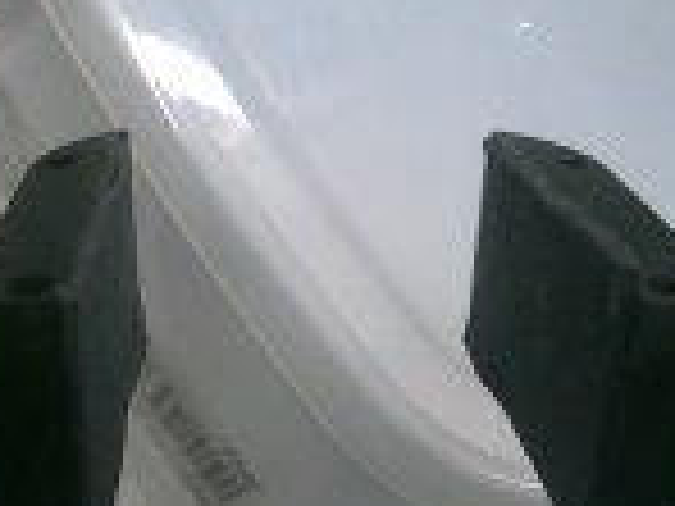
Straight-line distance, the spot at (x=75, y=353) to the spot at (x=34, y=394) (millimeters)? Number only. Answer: 5
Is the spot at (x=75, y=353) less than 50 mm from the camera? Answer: No.
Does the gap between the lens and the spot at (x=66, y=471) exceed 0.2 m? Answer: No.
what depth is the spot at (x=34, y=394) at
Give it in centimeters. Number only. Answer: 7.6
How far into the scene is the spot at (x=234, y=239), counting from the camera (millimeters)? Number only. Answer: 206
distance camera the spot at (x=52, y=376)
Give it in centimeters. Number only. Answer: 7.5
